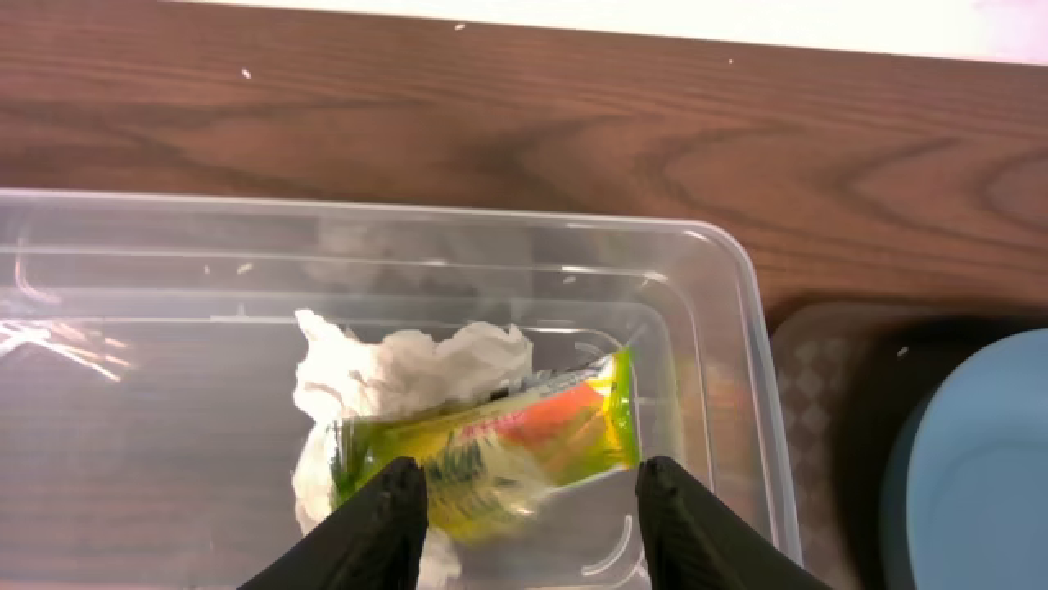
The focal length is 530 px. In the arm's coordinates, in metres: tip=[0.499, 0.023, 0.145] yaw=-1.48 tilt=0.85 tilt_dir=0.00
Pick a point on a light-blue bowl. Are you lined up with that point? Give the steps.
Light-blue bowl: pixel (966, 482)
Spot straight below the gripper: (489, 500)
Gap right in the image ≈ 0.232 m
Gap up in the image ≈ 0.010 m
Image right, in the arm's axes = (cos(yaw), sin(yaw)) = (cos(-1.48), sin(-1.48)) = (0.091, -0.996)
Image up, in the arm's axes = (-sin(yaw), cos(yaw)) = (0.996, 0.091)
Move = gap right × image right + gap up × image up = 0.232 × (0.091, -0.996) + 0.010 × (0.996, 0.091) = (0.031, -0.230) m
Goal = tip + move = (0.499, 0.023) + (0.031, -0.230) = (0.530, -0.207) m
Length of the move = √(0.031² + (-0.230)²) = 0.232 m
Lined up (within 0.02 m)? 0.232 ≥ 0.02, so no
